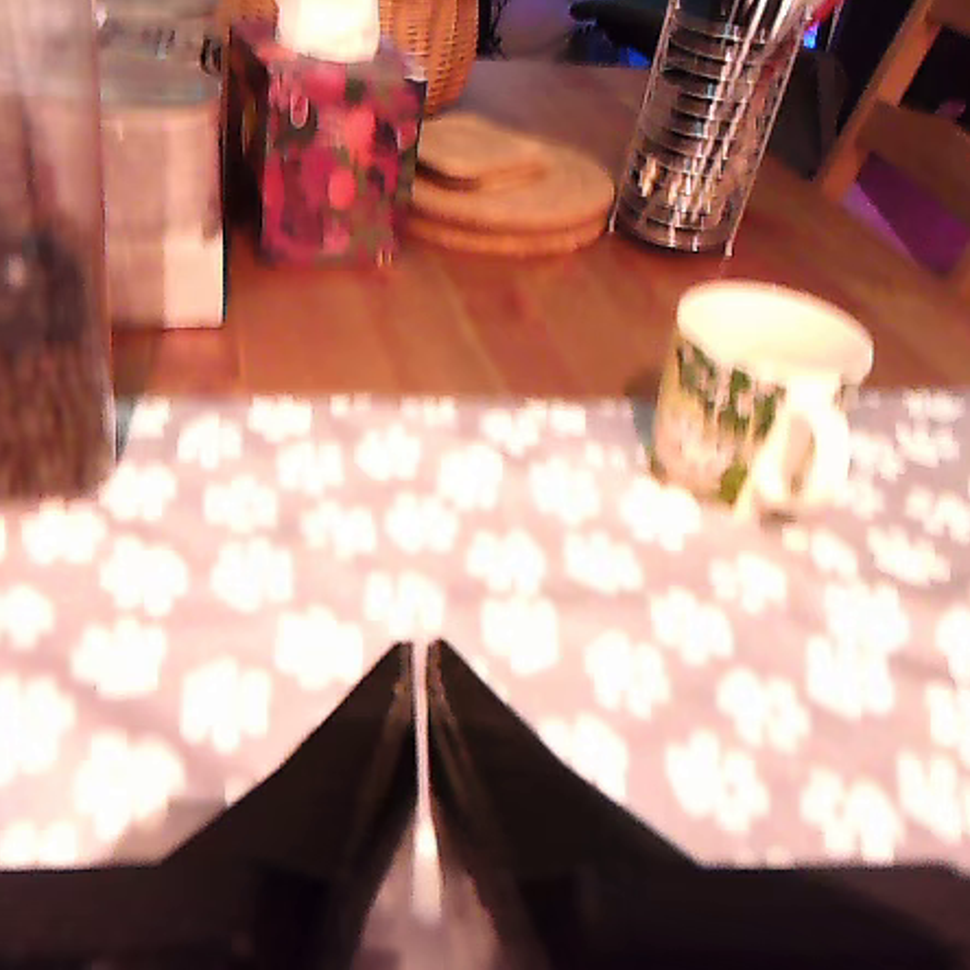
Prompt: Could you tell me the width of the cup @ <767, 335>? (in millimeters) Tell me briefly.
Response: The real-world width of the cup @ <767, 335> is close to 77 millimeters.

